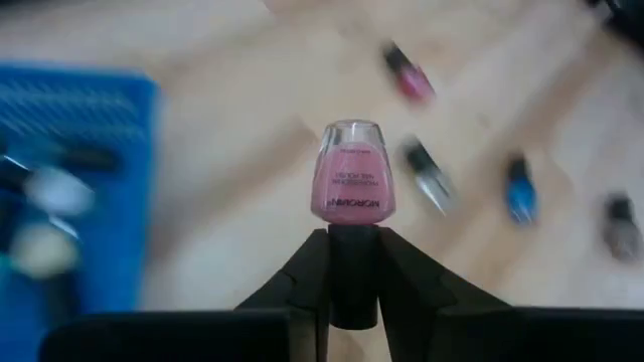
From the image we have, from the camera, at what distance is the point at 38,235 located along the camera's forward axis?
6.98 inches

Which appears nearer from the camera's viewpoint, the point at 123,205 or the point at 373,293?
the point at 373,293

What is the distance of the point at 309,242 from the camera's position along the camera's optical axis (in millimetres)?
93

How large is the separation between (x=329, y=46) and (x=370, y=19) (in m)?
0.066

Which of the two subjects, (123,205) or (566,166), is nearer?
(123,205)

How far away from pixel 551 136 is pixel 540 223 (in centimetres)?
10.6

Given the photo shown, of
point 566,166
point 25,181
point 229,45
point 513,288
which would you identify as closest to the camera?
point 25,181

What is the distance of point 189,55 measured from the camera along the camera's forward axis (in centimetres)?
26.7

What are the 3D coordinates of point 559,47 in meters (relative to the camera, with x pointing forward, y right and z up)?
(0.400, 0.293, 0.169)

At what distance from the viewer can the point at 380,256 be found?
0.088 m

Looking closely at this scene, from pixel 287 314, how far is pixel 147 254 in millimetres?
201

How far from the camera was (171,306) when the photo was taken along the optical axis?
19.5 cm

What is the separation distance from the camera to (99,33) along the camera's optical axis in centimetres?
25.5

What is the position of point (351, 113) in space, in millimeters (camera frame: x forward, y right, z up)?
(283, 24, 62)

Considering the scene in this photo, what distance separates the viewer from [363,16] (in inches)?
13.25

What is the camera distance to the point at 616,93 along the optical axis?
0.390 meters

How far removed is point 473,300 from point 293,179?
0.636 feet

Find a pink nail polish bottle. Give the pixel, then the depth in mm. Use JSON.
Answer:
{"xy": [351, 181], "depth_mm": 95}
